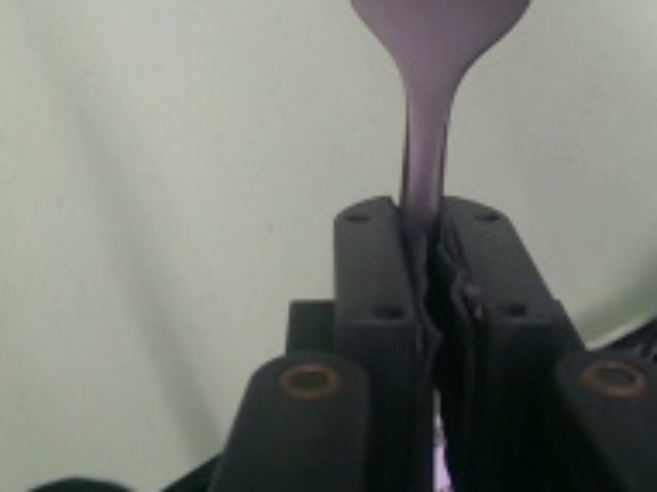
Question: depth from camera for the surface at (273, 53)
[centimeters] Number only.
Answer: 22.3

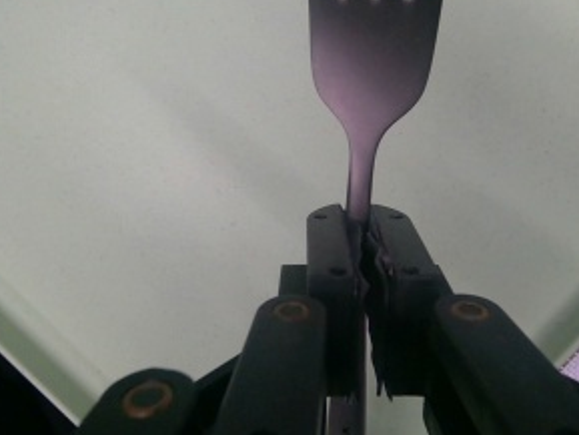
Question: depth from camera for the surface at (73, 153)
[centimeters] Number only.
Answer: 20.1

